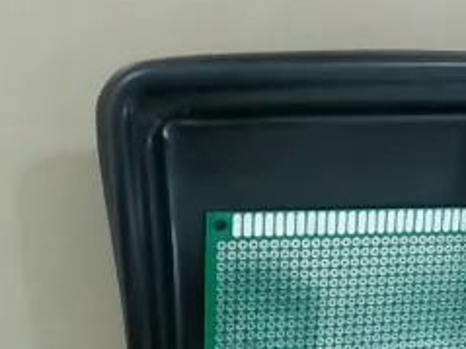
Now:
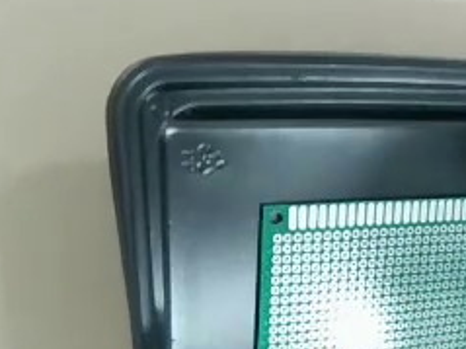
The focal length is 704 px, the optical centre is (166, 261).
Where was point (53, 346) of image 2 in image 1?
out of view
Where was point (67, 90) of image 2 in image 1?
out of view
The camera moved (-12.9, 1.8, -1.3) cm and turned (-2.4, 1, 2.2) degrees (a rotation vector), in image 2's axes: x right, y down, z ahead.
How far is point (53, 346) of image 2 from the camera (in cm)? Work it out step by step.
Same point in image 1: out of view, so can't triangulate
Estimated depth ~ 17.0 cm
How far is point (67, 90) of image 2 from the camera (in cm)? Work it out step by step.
Same point in image 1: out of view, so can't triangulate
Estimated depth ~ 15.0 cm
